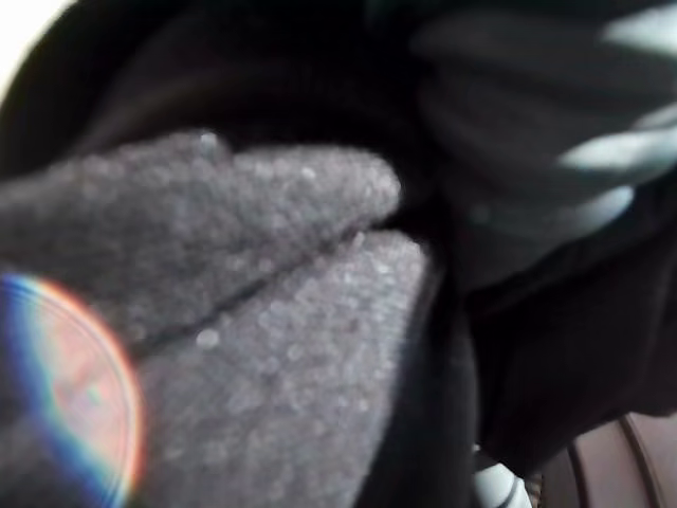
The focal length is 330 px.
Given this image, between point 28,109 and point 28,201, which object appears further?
point 28,109

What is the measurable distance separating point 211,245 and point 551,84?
0.057 meters

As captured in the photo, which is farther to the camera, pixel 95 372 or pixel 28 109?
pixel 28 109

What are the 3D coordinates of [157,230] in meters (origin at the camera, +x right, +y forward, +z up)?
(-0.029, 0.051, 0.007)

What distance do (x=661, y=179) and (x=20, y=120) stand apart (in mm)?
151

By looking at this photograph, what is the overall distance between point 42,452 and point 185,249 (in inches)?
1.31

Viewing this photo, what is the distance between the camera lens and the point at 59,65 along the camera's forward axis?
8.3cm

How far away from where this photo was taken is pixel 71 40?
8.0 centimetres

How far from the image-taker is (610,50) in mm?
42

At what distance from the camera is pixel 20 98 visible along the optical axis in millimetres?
85

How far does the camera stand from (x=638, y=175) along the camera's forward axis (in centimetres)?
5.4

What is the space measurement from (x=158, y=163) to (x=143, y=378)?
33mm

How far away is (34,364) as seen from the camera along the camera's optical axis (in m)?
0.047

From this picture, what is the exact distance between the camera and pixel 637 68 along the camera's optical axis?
0.043 metres

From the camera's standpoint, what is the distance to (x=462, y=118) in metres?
0.056

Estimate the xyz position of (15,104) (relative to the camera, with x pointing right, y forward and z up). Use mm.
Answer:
(-86, 85, 44)

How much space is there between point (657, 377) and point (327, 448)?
92mm

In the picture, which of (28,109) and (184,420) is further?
(28,109)

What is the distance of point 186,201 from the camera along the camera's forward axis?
0.052 m

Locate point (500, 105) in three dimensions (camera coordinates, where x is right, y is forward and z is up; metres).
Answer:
(0.025, 0.052, 0.027)
